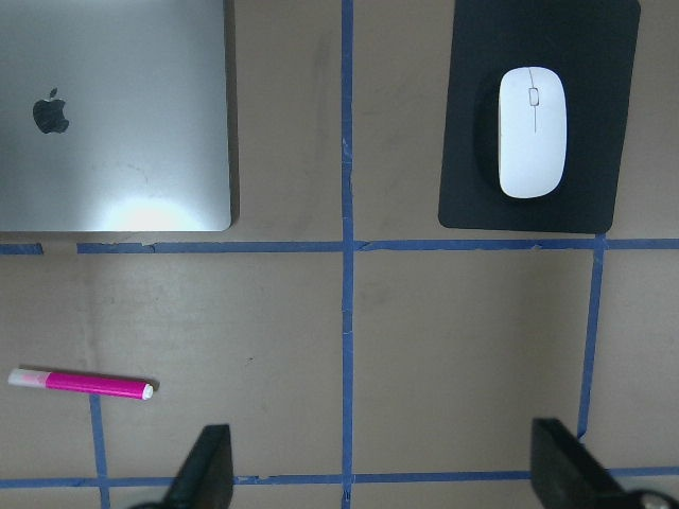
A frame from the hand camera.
[request] On which side, left or right, of the fingers is the mouse at (x=533, y=130)?
A) right B) left
[reply] A
[request] Tell me whether the jaws would still fall short of the mouse at (x=533, y=130) once pushed 18 inches along their axis.
A) No B) Yes
[reply] A
[request] Find the gripper-frame vertical offset from the pointing axis to the mouse at (x=533, y=130).
A) 5.5 inches up B) 5.5 inches down
[reply] A
